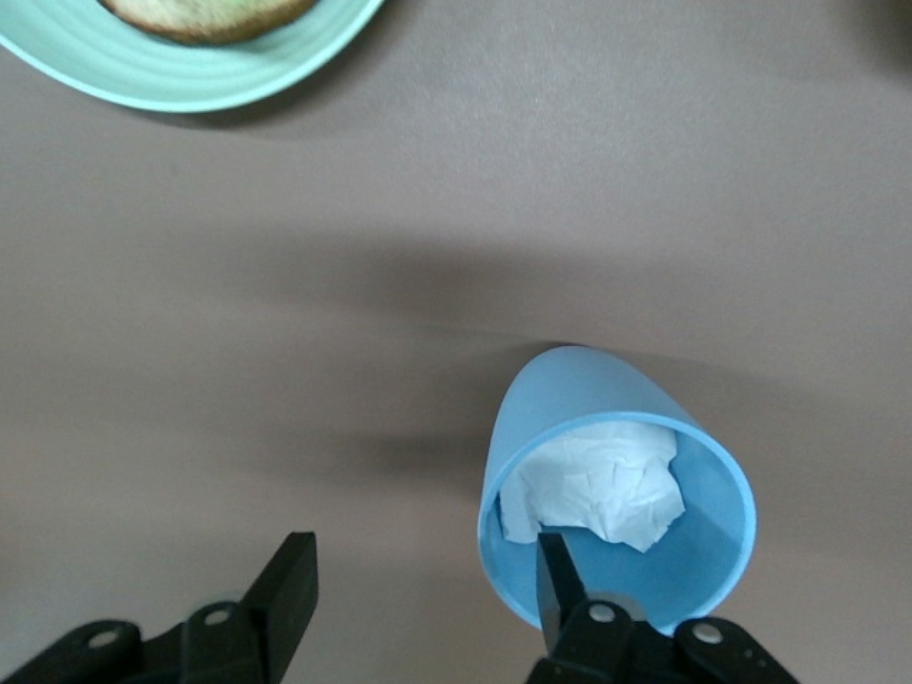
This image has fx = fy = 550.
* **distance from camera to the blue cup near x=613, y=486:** 19.0 cm
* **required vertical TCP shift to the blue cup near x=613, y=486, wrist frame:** Up by 1.2 cm
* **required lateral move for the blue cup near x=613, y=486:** Right
